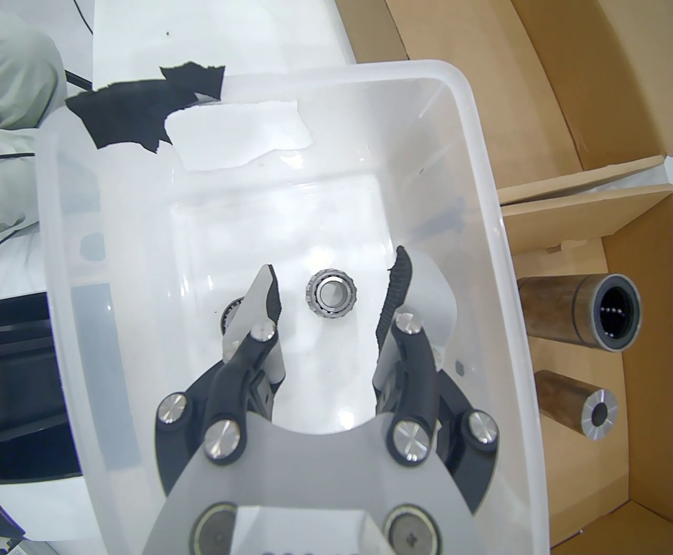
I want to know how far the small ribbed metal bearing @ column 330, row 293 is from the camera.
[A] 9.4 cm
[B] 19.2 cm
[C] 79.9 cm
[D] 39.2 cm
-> B
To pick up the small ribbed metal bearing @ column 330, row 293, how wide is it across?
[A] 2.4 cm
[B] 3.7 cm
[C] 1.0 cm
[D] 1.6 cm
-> B
